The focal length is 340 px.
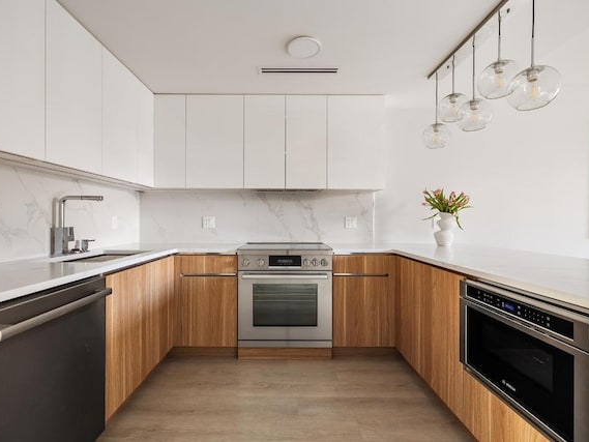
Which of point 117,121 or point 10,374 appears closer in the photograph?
point 10,374

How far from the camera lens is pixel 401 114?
332 cm

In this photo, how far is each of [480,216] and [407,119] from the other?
1.16m

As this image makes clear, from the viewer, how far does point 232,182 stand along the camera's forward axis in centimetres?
291

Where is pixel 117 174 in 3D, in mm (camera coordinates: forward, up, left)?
(2260, 317, 1207)

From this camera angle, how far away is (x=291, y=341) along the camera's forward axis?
2.62 metres

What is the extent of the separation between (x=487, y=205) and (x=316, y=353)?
2.12m

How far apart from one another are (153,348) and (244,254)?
900 millimetres

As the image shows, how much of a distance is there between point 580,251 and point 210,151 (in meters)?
3.52

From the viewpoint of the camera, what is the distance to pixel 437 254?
2233 millimetres

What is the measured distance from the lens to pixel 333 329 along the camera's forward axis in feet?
8.71

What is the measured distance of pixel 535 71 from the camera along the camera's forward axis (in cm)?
149

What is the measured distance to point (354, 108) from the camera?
116 inches

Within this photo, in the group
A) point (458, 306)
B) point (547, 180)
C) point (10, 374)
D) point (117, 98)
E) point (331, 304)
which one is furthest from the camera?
point (547, 180)

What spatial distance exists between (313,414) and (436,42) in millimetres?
2313

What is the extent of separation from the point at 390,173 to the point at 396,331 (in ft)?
4.90

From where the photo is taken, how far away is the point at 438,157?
10.8ft

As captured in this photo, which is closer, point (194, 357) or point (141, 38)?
point (141, 38)

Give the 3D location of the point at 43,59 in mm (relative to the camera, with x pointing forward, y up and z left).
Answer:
(1515, 743, 1154)

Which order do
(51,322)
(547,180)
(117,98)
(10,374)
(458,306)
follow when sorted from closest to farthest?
(10,374), (51,322), (458,306), (117,98), (547,180)

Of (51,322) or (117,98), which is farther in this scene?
(117,98)

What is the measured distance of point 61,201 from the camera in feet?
6.63

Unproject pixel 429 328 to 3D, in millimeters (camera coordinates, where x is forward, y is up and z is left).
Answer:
(2053, -646, -805)
